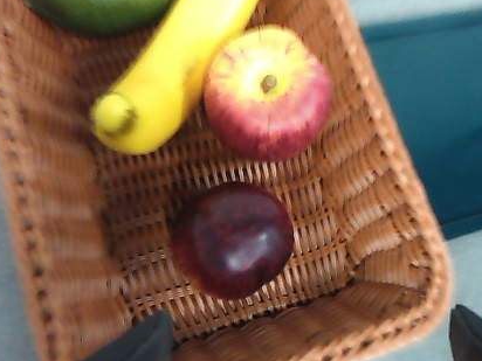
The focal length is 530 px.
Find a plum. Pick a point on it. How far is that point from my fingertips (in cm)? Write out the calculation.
Where the fingertips would meet: at (317, 323), depth ≈ 12.3 cm
Plum: at (231, 240), depth ≈ 24.8 cm
Forward = object depth - fingertip depth = 24.8 - 12.3 = 12.5 cm
Right of the fingertips ≈ -3.9 cm
Down from the fingertips ≈ -0.9 cm
Straight-line distance = √(forward² + right² + down²) = √(12.5² + (-3.9)² + (-0.9)²) = 13.1 cm
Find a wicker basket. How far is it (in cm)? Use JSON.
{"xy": [398, 208], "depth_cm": 28.8}
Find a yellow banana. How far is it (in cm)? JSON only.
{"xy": [192, 27], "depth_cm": 29.2}
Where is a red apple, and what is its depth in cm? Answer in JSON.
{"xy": [267, 92], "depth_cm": 27.2}
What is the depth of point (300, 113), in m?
0.27
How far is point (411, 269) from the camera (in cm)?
28.2
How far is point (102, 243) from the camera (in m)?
0.29
